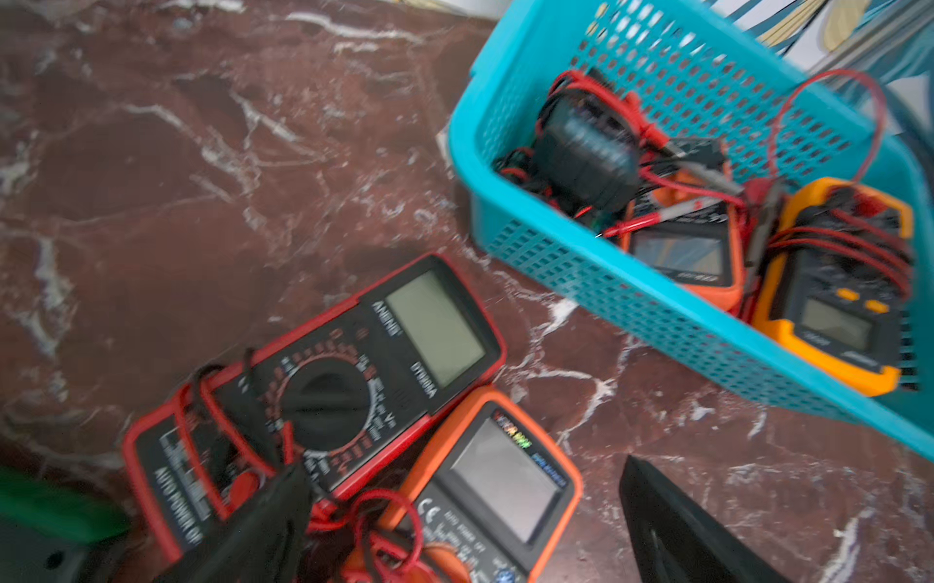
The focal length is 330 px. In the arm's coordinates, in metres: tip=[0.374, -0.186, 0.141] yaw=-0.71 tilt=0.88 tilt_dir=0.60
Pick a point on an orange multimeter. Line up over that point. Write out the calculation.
Orange multimeter: at (499, 484)
Spot straight below the gripper: (415, 452)
Gap right in the image ≈ 0.043 m
Gap up in the image ≈ -0.015 m
Image right, in the arm's axes = (cos(yaw), sin(yaw)) = (cos(-0.71), sin(-0.71)) = (0.758, -0.652)
Image up, in the arm's axes = (-sin(yaw), cos(yaw)) = (0.652, 0.758)
Move = gap right × image right + gap up × image up = 0.043 × (0.758, -0.652) + (-0.015) × (0.652, 0.758) = (0.023, -0.039) m
Target = tip + move = (0.374, -0.186) + (0.023, -0.039) = (0.397, -0.225) m
Length of the move = √(0.023² + (-0.039)²) = 0.045 m
Lined up already (within 0.02 m)? 0.045 ≥ 0.02, so no
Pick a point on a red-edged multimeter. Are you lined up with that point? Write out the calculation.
Red-edged multimeter: at (354, 373)
Spot straight below the gripper: (415, 452)
Gap right in the image ≈ -0.036 m
Gap up in the image ≈ 0.037 m
Image right, in the arm's axes = (cos(yaw), sin(yaw)) = (cos(-0.71), sin(-0.71)) = (0.758, -0.652)
Image up, in the arm's axes = (-sin(yaw), cos(yaw)) = (0.652, 0.758)
Move = gap right × image right + gap up × image up = -0.036 × (0.758, -0.652) + 0.037 × (0.652, 0.758) = (-0.003, 0.052) m
Target = tip + move = (0.374, -0.186) + (-0.003, 0.052) = (0.371, -0.134) m
Length of the move = √((-0.003)² + 0.052²) = 0.052 m
Lined up (within 0.02 m)? 0.052 ≥ 0.02, so no
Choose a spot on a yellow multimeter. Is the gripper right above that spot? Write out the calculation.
Yellow multimeter: at (835, 314)
Spot straight below the gripper: (415, 452)
Gap right in the image ≈ 0.263 m
Gap up in the image ≈ 0.076 m
Image right, in the arm's axes = (cos(yaw), sin(yaw)) = (cos(-0.71), sin(-0.71)) = (0.758, -0.652)
Image up, in the arm's axes = (-sin(yaw), cos(yaw)) = (0.652, 0.758)
Move = gap right × image right + gap up × image up = 0.263 × (0.758, -0.652) + 0.076 × (0.652, 0.758) = (0.249, -0.114) m
Target = tip + move = (0.374, -0.186) + (0.249, -0.114) = (0.623, -0.300) m
Length of the move = √(0.249² + (-0.114)²) = 0.274 m
Lined up (within 0.02 m)? 0.274 ≥ 0.02, so no
